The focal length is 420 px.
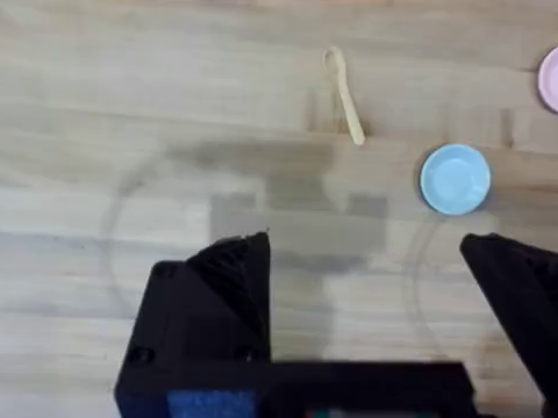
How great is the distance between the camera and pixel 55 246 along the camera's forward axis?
45.2 centimetres

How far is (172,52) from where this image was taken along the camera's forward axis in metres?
0.45

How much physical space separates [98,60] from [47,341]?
30.9 cm

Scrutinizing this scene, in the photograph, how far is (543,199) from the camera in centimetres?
49.6

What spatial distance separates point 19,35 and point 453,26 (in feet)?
1.53

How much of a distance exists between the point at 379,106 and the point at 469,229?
17.5 centimetres

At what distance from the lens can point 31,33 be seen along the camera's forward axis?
438 mm

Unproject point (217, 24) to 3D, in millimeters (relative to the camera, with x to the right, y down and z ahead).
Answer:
(-65, -197, 454)

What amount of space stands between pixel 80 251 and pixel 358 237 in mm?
306

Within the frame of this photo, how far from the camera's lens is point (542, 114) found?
49.0cm

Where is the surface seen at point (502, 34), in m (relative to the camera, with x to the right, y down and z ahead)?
(0.250, -0.196, 0.481)

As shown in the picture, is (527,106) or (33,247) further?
(527,106)

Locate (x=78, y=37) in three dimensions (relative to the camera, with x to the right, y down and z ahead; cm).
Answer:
(-21.0, -18.0, 44.2)

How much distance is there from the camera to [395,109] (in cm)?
47.5

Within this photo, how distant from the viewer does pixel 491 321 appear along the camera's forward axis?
19.76 inches

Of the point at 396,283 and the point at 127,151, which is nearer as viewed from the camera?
the point at 127,151

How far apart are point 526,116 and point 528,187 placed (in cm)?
8.1

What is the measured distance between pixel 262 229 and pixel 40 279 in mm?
246

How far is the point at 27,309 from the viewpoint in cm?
45.4

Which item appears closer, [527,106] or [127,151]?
[127,151]

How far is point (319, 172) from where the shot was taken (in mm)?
472
